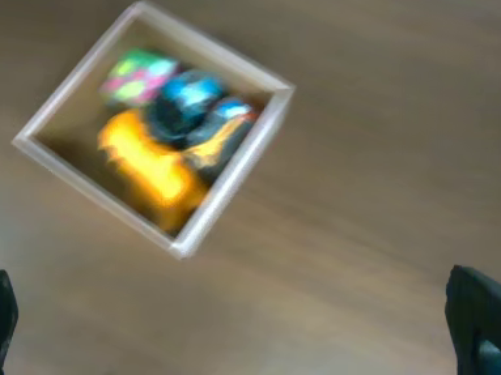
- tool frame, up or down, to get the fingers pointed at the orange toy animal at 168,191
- down
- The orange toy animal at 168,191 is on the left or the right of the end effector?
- left
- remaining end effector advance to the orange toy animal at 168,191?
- 285mm
